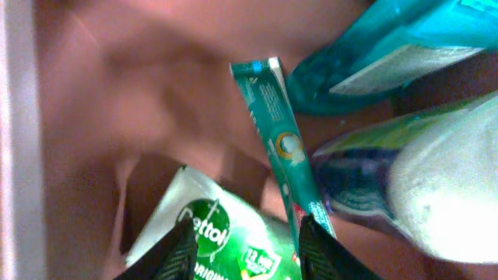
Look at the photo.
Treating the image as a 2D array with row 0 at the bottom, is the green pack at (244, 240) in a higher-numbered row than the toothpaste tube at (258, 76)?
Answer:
no
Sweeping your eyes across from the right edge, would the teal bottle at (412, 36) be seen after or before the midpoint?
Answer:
before
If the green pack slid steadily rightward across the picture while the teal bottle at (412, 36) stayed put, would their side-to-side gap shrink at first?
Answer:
yes
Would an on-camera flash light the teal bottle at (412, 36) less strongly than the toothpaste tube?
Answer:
no
